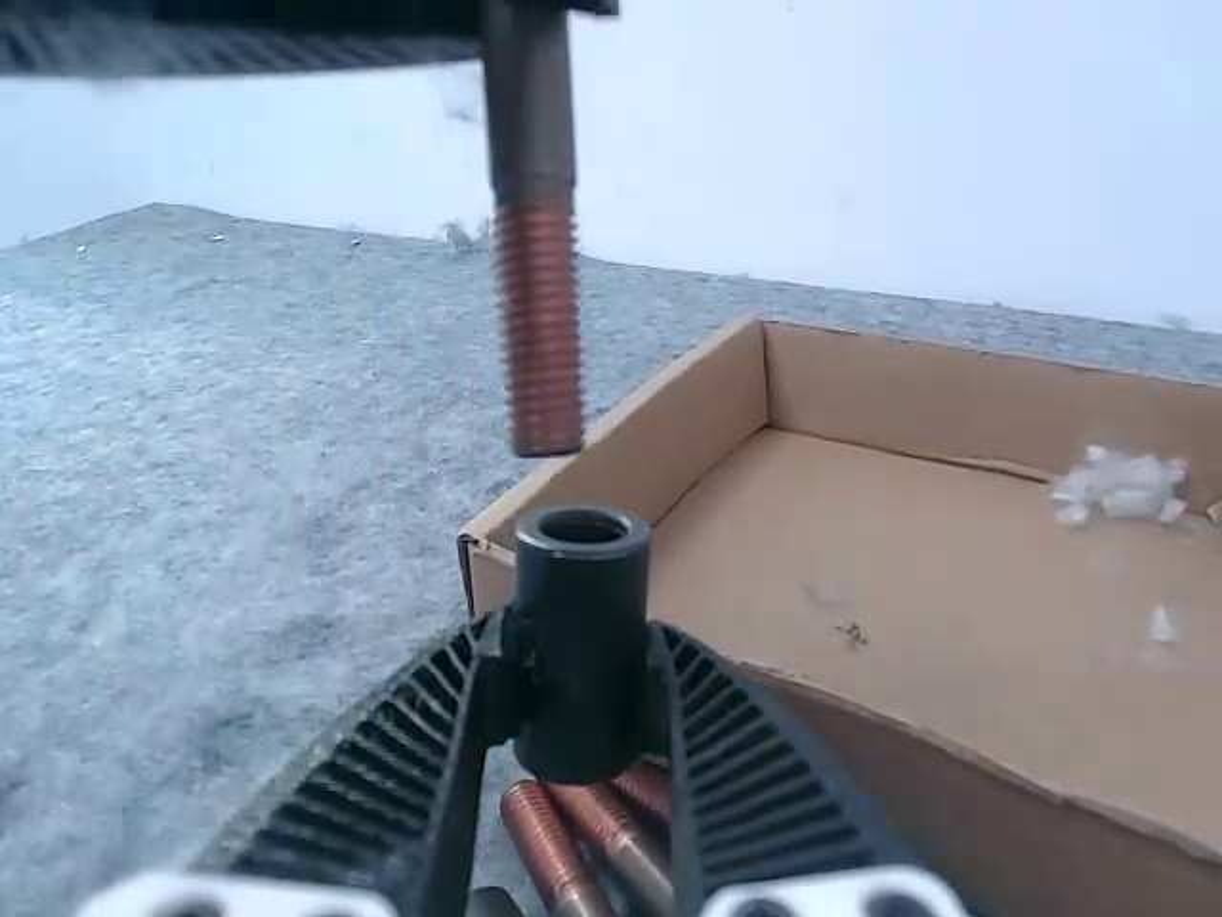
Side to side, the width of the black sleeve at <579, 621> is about 0.019 m.
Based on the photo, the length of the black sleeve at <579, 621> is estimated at 0.038 m.
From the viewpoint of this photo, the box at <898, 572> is 0.229 m away.
